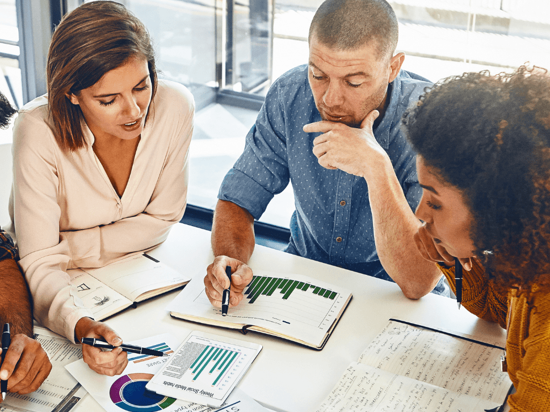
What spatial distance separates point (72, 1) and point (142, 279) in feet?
7.18

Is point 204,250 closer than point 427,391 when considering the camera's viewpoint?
No

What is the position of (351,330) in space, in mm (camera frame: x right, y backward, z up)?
(171, -1615, -282)

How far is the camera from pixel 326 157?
1.81 m

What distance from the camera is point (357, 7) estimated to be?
72.0 inches

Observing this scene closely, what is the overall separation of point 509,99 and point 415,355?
23.3 inches

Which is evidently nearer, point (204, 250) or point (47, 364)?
point (47, 364)

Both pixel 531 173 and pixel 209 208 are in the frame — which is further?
pixel 209 208

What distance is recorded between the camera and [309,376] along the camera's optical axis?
1.46m

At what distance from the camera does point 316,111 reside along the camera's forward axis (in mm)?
2093

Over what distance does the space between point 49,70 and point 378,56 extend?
0.87 m

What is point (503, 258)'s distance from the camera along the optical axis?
1.19 meters

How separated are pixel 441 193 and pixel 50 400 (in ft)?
2.76

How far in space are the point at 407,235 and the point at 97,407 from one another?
857 mm

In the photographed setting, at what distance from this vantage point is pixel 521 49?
113 inches

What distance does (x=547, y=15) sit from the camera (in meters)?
2.78

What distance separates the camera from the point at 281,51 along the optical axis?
136 inches

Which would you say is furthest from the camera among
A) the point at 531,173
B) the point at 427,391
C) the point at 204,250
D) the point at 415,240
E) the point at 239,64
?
the point at 239,64

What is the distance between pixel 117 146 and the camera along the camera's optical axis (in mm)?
1978

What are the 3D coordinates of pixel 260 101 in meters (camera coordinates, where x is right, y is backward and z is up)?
(-0.08, -3.76, 0.56)

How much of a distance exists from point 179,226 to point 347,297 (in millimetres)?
627

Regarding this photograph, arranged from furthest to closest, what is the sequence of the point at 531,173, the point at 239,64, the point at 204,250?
1. the point at 239,64
2. the point at 204,250
3. the point at 531,173

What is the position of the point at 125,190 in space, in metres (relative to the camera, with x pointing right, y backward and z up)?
(-0.42, -1.95, 0.04)
